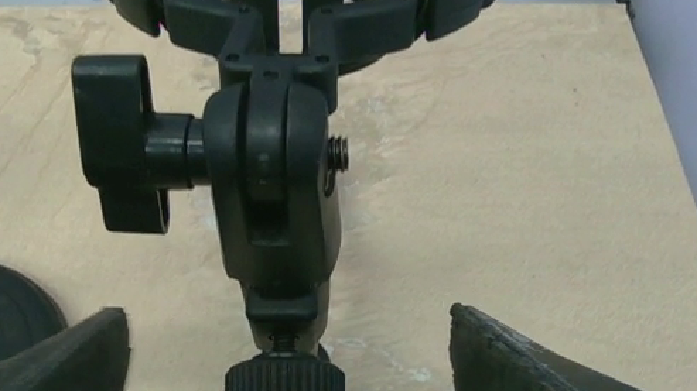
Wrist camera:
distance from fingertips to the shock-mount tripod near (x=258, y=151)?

roughly 7.4 centimetres

